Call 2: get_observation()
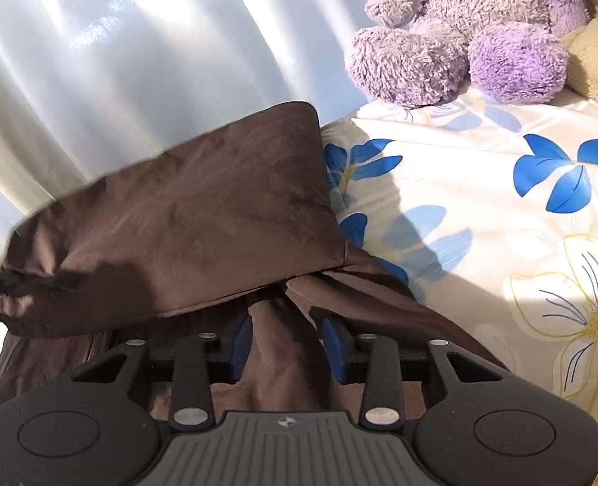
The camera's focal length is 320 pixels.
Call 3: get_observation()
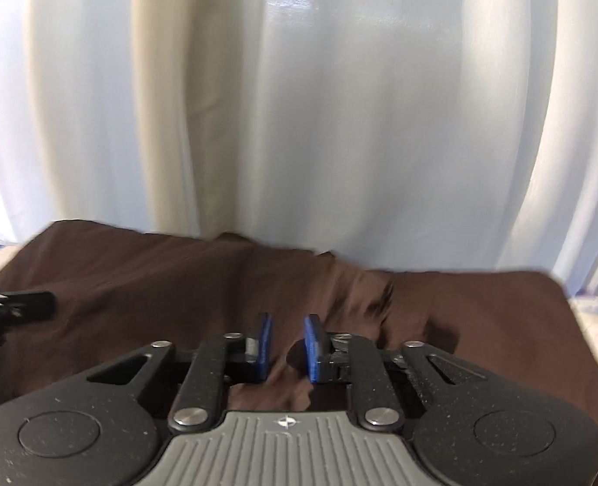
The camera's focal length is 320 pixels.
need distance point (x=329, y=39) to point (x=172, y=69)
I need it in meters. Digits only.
0.188
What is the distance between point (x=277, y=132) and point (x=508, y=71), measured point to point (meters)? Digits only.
0.305
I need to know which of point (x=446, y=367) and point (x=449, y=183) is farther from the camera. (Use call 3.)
point (x=449, y=183)
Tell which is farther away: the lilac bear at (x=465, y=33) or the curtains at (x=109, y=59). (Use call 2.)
curtains
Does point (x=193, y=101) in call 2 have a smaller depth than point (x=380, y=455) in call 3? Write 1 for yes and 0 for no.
0
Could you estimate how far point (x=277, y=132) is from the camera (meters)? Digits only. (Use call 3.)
0.374
